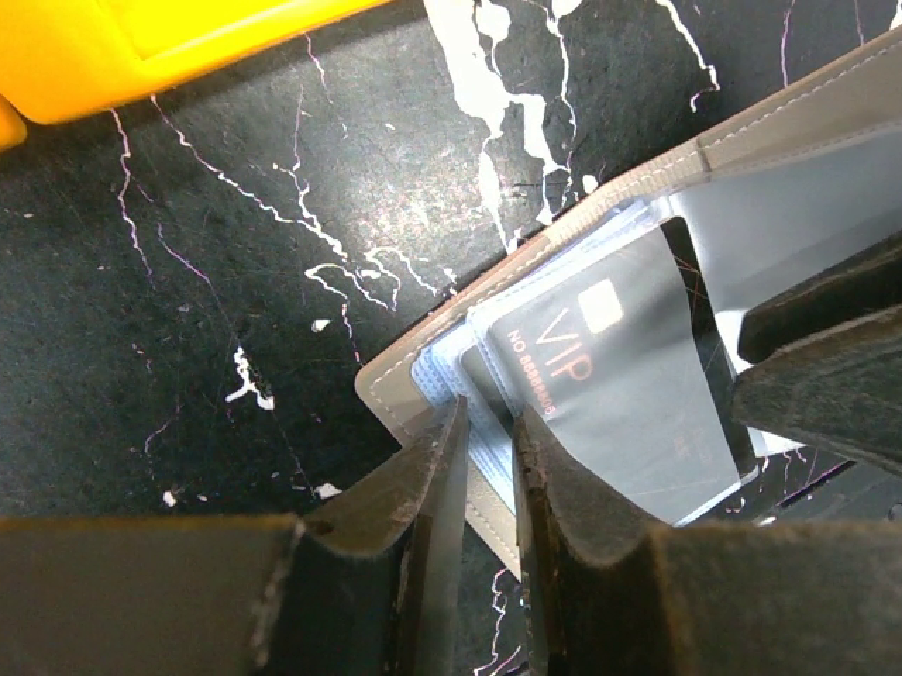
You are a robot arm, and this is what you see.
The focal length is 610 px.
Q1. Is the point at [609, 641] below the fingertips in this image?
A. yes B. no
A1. A.

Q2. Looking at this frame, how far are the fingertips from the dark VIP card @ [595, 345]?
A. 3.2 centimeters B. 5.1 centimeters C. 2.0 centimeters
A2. A.

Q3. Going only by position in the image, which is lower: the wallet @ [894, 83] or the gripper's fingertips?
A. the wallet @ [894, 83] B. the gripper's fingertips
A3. B.

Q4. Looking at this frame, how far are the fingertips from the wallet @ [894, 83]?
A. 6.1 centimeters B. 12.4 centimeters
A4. B.

